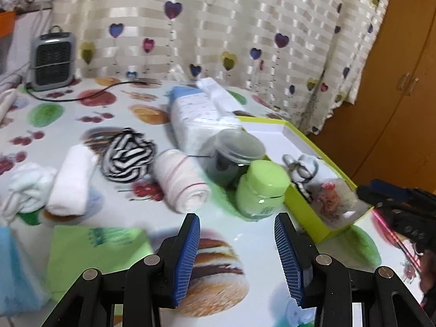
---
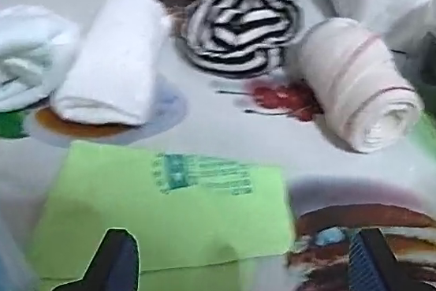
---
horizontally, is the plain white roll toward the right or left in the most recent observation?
right
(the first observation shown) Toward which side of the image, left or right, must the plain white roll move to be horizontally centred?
right
